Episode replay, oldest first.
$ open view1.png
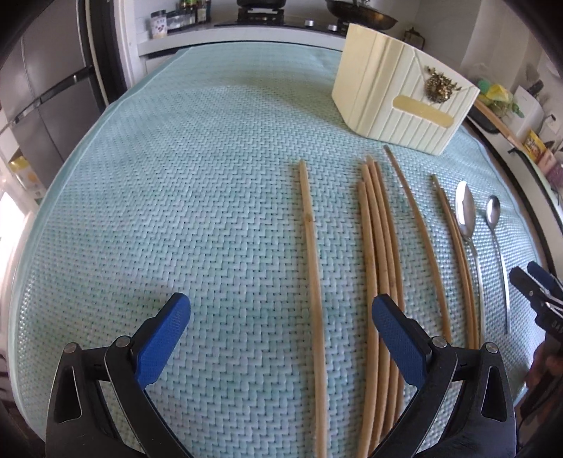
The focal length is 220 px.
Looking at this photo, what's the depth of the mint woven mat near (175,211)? Looks like 14.8 centimetres.
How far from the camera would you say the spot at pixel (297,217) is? Its depth is about 15.4 centimetres.
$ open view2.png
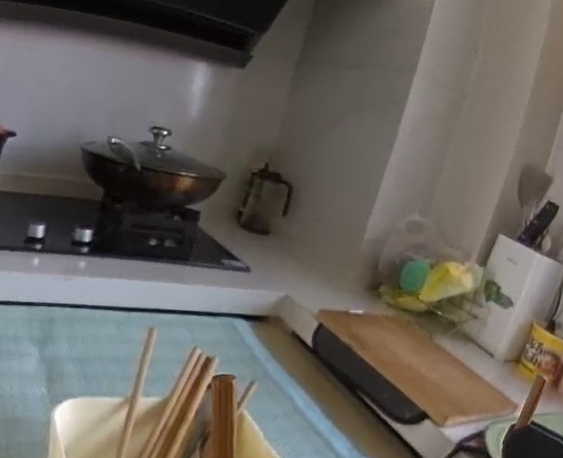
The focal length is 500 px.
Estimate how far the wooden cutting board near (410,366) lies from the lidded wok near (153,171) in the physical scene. Just about 57.2 centimetres.
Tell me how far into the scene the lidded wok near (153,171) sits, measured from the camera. 92.5 centimetres from the camera.
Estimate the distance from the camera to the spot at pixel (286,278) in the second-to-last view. The depth is 13.0 centimetres.
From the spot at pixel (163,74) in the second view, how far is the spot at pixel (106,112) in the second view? About 18.1 centimetres.
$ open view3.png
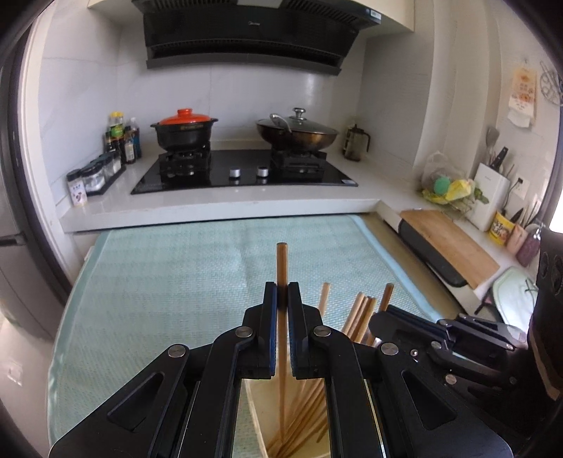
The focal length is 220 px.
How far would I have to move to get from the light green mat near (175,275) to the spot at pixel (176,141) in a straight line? My estimate is 46.8 centimetres.
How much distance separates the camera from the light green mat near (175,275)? The depth is 39.7 centimetres.
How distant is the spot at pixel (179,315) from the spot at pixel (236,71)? They're about 99.2 centimetres apart.
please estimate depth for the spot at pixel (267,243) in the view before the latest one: Estimated at 129.2 centimetres.
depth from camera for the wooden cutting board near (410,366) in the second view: Around 72.9 centimetres.
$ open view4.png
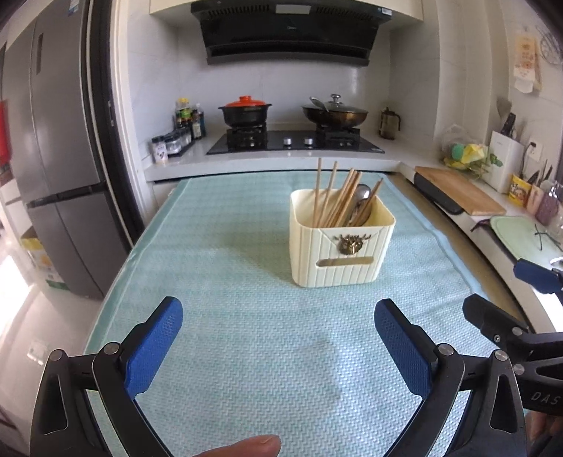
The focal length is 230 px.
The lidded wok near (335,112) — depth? Approximately 86.2 centimetres.
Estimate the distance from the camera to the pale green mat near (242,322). About 32.6 centimetres from the camera.
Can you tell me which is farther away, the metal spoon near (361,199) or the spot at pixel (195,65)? The spot at pixel (195,65).
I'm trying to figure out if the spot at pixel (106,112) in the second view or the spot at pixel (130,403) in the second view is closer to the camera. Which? The spot at pixel (130,403) in the second view is closer.
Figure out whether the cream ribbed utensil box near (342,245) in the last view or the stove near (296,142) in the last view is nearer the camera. That's the cream ribbed utensil box.
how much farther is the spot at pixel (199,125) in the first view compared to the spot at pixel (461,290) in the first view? 7.2 centimetres farther.
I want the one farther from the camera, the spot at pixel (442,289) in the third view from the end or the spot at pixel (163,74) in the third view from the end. The spot at pixel (163,74) in the third view from the end is the more distant one.
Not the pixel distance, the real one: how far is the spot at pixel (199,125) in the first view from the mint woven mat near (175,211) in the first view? Looks like 11.6 centimetres.
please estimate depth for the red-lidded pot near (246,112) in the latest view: That's 90.3 centimetres.
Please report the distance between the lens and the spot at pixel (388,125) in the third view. 81.5 centimetres or so.
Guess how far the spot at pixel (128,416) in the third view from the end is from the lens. About 35.0 centimetres from the camera.
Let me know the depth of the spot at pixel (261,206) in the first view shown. The depth is 15.6 centimetres.
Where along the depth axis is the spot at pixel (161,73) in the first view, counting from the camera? About 31.2 centimetres from the camera.
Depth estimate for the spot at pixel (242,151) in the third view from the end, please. 145.6 centimetres or so.
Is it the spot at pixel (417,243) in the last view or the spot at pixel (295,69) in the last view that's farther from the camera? The spot at pixel (295,69) in the last view is the more distant one.
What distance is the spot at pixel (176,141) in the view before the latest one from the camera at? 62.2 centimetres or so.
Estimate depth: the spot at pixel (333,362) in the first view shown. About 10.5 centimetres from the camera.
